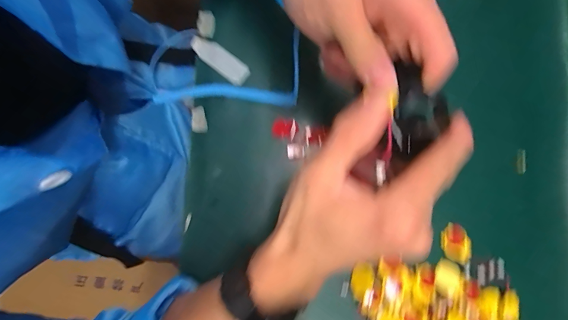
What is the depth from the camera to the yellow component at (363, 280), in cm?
29.0
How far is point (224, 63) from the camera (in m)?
0.32
